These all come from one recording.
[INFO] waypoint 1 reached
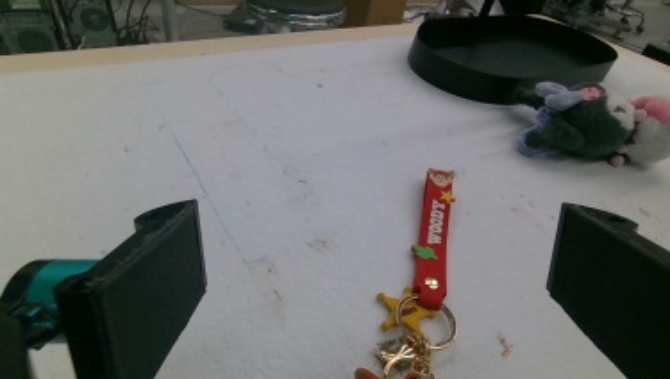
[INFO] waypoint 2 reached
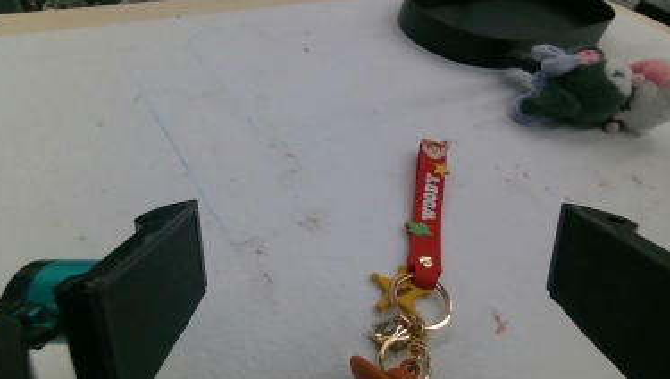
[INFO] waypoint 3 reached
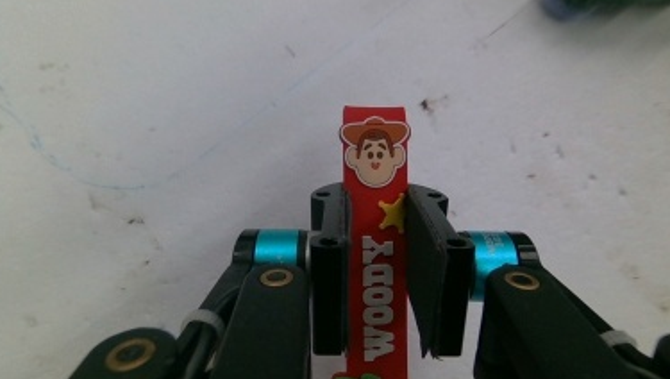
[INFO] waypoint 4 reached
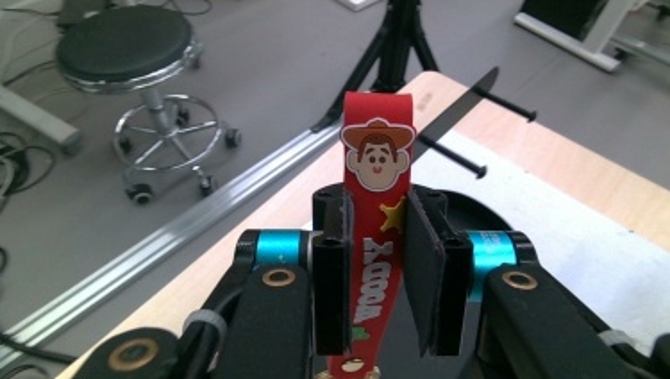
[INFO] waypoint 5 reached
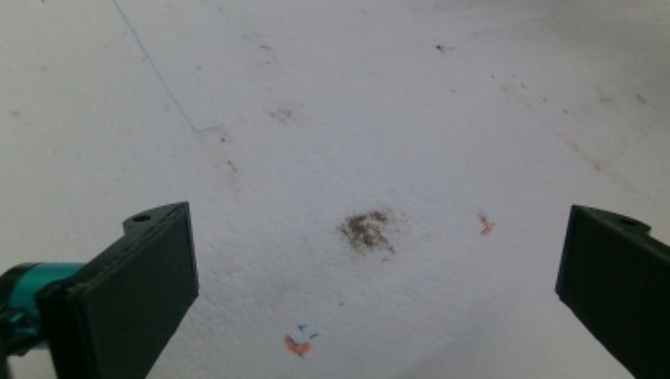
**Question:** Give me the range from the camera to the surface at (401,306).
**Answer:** 141 millimeters.

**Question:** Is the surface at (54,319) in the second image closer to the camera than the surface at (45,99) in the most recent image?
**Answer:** Yes.

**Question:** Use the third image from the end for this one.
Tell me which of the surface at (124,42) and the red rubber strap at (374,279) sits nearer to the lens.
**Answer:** The red rubber strap at (374,279).

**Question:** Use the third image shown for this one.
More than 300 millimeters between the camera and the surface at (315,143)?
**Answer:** No.

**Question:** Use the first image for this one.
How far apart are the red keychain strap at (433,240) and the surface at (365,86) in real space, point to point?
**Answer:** 206 millimeters.

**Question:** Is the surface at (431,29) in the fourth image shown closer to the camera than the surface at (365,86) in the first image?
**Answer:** No.

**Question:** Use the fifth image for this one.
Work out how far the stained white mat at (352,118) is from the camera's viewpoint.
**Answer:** 198 millimeters.

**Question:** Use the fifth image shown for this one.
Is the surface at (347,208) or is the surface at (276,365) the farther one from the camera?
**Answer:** The surface at (347,208).

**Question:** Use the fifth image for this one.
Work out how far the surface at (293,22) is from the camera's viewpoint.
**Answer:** 242 millimeters.

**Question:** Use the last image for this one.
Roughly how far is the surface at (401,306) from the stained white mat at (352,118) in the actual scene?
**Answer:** 98 millimeters.

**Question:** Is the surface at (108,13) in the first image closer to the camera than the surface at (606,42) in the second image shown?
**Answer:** No.

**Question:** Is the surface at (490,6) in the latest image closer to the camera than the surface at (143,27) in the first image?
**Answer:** Yes.

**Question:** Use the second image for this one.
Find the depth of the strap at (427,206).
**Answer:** 225 millimeters.

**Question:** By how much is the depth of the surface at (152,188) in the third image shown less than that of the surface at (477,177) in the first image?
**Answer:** 159 millimeters.

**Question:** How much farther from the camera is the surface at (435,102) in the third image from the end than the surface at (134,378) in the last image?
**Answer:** 89 millimeters.

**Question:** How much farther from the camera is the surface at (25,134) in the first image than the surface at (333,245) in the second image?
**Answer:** 53 millimeters.

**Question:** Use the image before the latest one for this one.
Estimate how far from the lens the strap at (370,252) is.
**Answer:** 110 millimeters.

